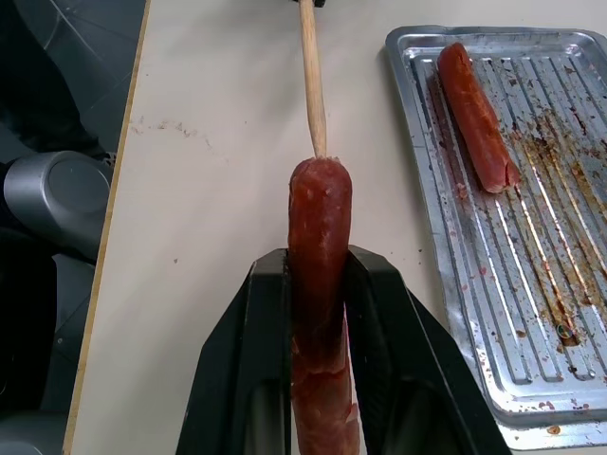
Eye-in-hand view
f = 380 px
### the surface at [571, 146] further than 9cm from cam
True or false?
true

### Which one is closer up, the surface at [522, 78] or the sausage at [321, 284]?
Between the surface at [522, 78] and the sausage at [321, 284], the one closer to the camera is the sausage at [321, 284].

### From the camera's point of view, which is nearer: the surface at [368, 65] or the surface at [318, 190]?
Comparing the surface at [368, 65] with the surface at [318, 190], the nearer to the camera is the surface at [318, 190].

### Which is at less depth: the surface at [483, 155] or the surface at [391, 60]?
Between the surface at [483, 155] and the surface at [391, 60], the lens is nearest to the surface at [483, 155].

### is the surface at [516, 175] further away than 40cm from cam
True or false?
false

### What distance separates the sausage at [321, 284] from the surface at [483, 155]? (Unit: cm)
Taking depth into account, the sausage at [321, 284] and the surface at [483, 155] are 14.8cm apart.

